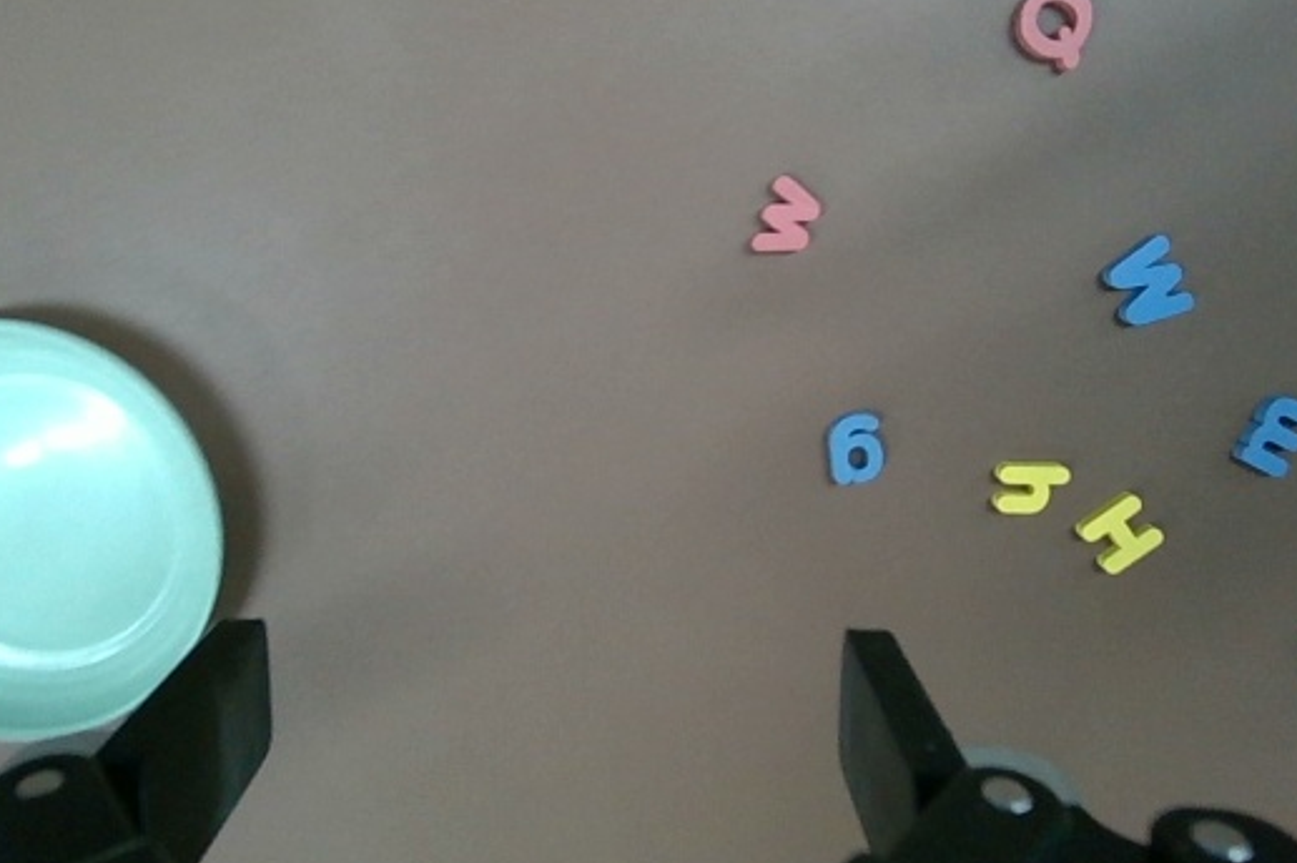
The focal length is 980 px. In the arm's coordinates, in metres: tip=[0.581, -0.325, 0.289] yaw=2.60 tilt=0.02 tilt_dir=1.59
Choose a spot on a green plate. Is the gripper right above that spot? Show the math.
Green plate: at (11, 523)
Where the gripper would land: (591, 378)
Offset right in the picture ≈ -0.277 m
Offset up in the picture ≈ -0.064 m
Picture right, in the arm's axes = (cos(yaw), sin(yaw)) = (cos(2.60), sin(2.60)) = (-0.857, 0.516)
Picture up, in the arm's axes = (-sin(yaw), cos(yaw)) = (-0.516, -0.857)
Move = offset right × picture right + offset up × picture up = -0.277 × (-0.857, 0.516) + (-0.064) × (-0.516, -0.857) = (0.270, -0.088) m
New position = tip + move = (0.581, -0.325) + (0.270, -0.088) = (0.851, -0.413) m
Length of the move = √(0.270² + (-0.088)²) = 0.284 m
Lined up (within 0.02 m)? 0.284 ≥ 0.02, so no
